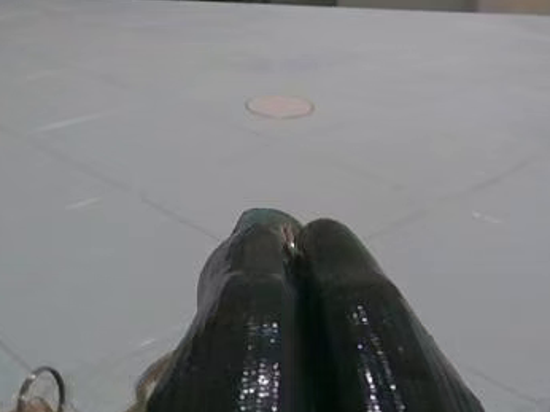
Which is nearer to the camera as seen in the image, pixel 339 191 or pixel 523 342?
pixel 523 342

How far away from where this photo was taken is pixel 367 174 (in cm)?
39.1

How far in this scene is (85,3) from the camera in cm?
85.6

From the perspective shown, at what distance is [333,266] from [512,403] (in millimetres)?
172

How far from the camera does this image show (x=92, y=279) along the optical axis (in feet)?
0.909

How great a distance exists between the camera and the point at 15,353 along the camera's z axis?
9.13 inches

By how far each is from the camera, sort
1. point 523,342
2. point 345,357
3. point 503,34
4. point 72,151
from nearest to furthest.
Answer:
point 345,357
point 523,342
point 72,151
point 503,34

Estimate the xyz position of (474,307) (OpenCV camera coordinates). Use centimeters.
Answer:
(8.2, 4.2, 27.5)

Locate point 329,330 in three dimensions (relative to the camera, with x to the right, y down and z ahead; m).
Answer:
(0.006, 0.013, 0.071)

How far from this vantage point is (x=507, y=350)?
25.0 centimetres

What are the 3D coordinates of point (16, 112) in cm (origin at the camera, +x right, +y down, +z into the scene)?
(-18.6, -6.8, 45.4)

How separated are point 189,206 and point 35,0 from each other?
0.642 meters

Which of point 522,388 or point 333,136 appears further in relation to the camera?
point 333,136

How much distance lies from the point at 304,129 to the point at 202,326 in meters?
0.389

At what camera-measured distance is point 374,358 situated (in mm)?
67

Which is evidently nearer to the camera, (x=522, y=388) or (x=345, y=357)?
(x=345, y=357)

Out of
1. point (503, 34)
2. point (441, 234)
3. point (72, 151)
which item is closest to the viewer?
point (441, 234)

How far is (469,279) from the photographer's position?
294 mm

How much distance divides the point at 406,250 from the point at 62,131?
24.5 centimetres

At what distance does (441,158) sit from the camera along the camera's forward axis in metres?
0.417

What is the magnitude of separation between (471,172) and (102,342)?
0.254 meters

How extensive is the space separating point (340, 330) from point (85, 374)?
0.178 m

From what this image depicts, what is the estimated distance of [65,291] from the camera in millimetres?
268
